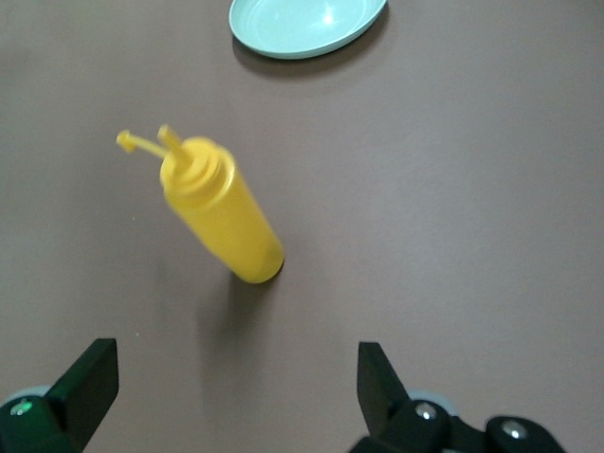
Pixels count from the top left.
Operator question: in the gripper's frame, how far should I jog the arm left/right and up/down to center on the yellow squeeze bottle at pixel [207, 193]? Left 2.4 cm, then up 5.5 cm
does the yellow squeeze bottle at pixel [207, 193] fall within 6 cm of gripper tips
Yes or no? No
